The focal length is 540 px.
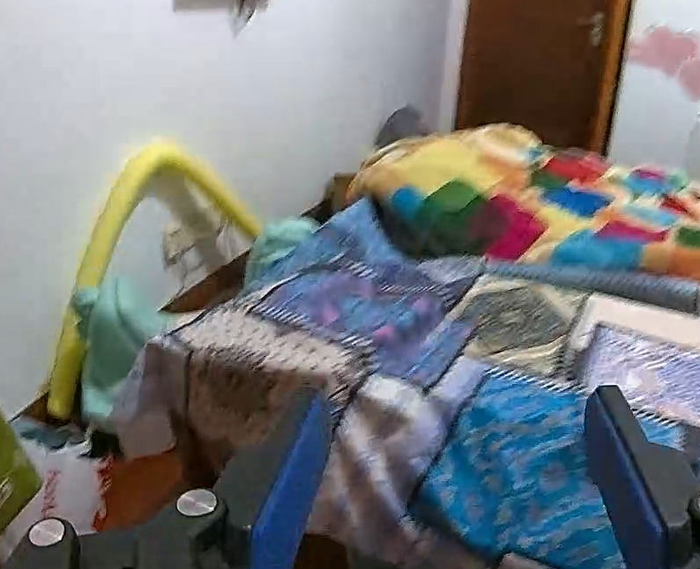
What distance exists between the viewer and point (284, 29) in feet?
5.19

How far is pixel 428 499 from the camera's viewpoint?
20.73 inches

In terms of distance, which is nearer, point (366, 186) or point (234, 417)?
point (234, 417)

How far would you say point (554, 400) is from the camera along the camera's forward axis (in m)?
0.57

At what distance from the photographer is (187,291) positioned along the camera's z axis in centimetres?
151.2

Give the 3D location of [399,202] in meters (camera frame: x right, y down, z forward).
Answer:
(0.097, -0.163, 1.064)

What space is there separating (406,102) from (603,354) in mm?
2264

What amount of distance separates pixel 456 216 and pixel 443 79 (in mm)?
2352

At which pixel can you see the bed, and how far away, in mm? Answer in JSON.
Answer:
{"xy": [547, 364], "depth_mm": 634}

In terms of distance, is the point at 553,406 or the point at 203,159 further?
the point at 203,159

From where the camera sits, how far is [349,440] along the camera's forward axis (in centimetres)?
54.3

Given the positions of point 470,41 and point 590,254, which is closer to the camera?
point 590,254

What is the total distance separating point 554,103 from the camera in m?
2.82

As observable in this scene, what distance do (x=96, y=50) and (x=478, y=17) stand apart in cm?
246.3

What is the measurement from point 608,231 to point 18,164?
1177 millimetres

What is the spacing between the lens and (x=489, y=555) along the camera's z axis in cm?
49.4

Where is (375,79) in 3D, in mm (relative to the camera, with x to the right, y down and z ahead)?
(88, -896, 2265)

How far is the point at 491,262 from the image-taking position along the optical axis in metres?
0.98
